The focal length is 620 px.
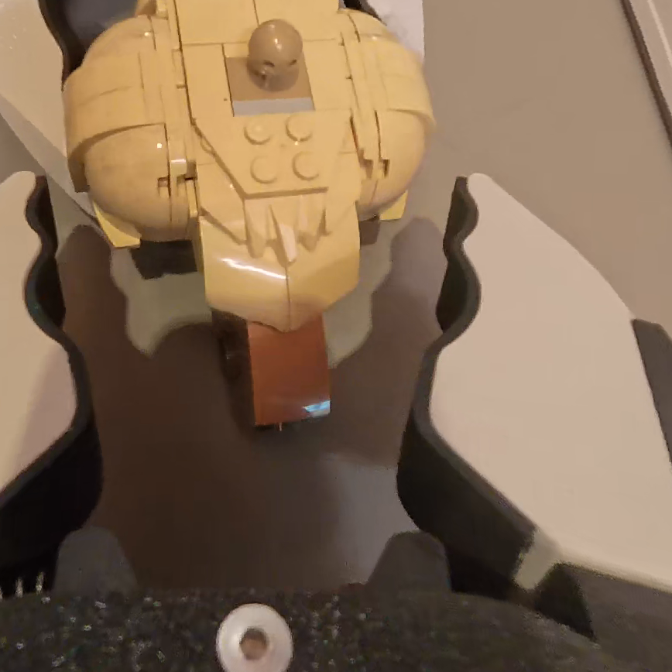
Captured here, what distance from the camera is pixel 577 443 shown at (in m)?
0.079

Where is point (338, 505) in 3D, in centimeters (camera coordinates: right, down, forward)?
(-0.1, 3.8, 16.4)

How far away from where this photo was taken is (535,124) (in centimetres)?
18.4

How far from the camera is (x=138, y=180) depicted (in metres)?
0.110

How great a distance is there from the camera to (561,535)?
0.231 feet

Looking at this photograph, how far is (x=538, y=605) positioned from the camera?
74 mm

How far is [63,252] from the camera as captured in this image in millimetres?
175

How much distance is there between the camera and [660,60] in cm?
18.5

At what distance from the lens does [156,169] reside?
10.9 cm

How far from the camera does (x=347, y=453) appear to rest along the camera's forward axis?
166mm
